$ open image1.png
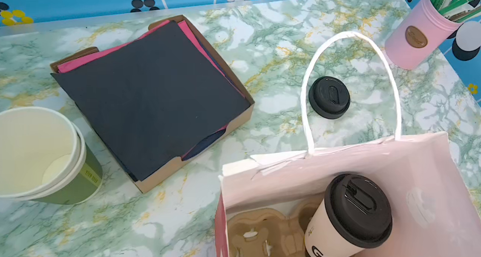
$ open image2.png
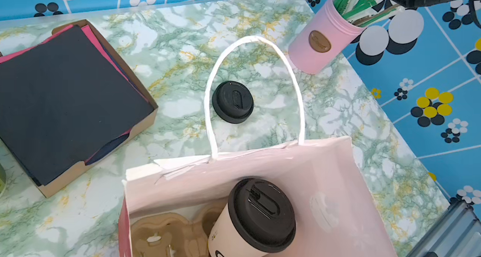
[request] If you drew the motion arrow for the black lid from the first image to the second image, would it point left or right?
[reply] left
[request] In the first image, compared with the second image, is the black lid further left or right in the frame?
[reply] right
